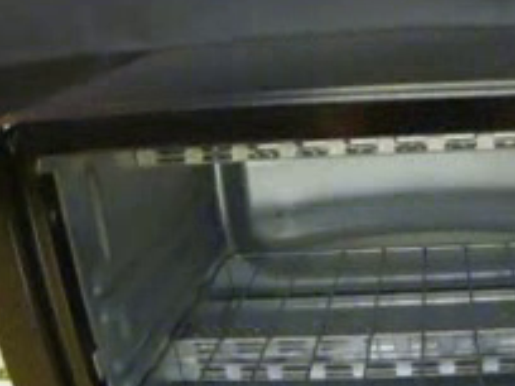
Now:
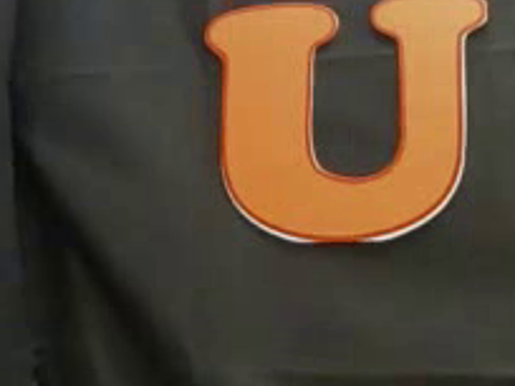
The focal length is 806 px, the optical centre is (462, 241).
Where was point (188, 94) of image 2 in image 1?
out of view
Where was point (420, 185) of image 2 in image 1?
out of view
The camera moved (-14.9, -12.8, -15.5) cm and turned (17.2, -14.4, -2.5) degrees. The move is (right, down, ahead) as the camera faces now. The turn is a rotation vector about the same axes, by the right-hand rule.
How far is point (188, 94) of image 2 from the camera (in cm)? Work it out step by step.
Match in image 1: out of view, so can't triangulate
Depth by eye ≈ 84.4 cm
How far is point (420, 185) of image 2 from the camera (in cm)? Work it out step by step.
Match in image 1: out of view, so can't triangulate
Depth by eye ≈ 81.2 cm
